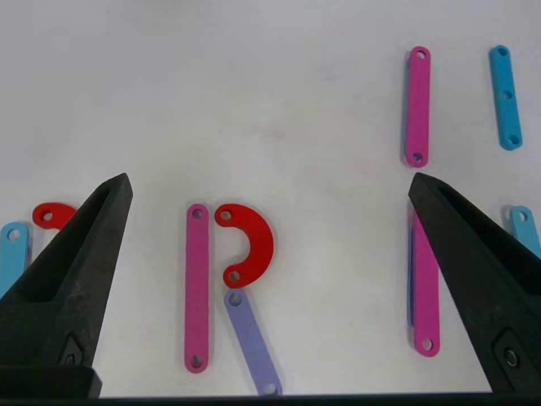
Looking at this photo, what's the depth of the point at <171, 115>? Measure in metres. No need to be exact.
0.33
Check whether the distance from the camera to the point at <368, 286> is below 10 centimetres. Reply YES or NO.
NO
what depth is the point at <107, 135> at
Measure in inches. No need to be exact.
12
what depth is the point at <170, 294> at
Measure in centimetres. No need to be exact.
28
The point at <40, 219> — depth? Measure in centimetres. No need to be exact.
28
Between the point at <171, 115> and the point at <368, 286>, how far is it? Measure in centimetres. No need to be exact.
23
